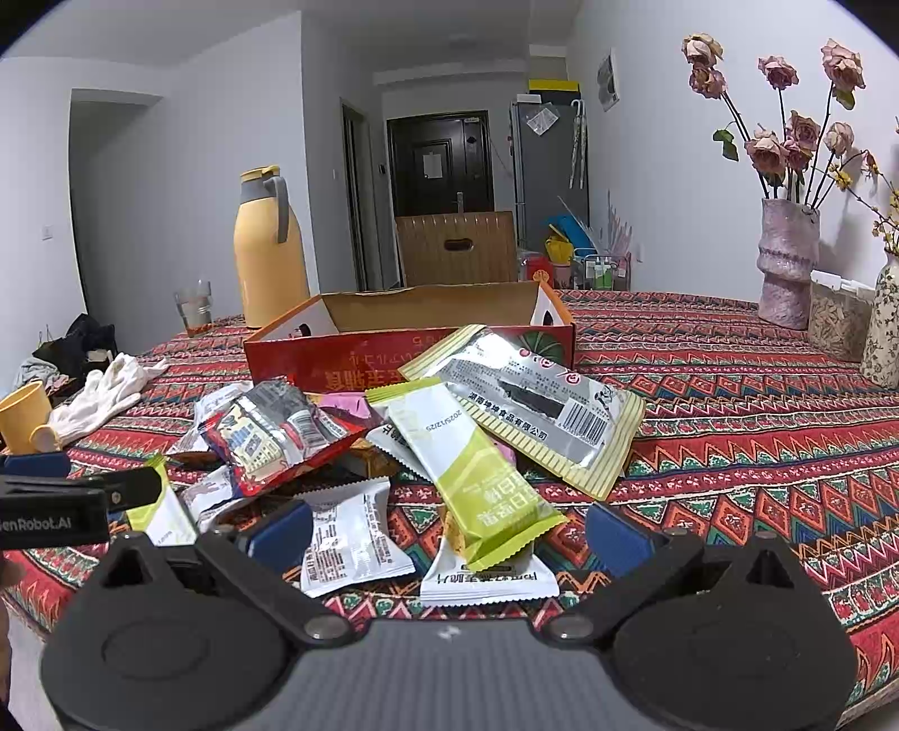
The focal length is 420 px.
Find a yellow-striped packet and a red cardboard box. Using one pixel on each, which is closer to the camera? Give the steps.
Yellow-striped packet: pixel (576, 425), depth ≈ 27.6 cm
Red cardboard box: pixel (335, 341), depth ≈ 37.6 cm
Comparison: 27.6 < 37.6
Answer: yellow-striped packet
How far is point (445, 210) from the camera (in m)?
4.59
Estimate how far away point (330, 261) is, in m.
3.05
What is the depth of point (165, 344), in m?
0.73
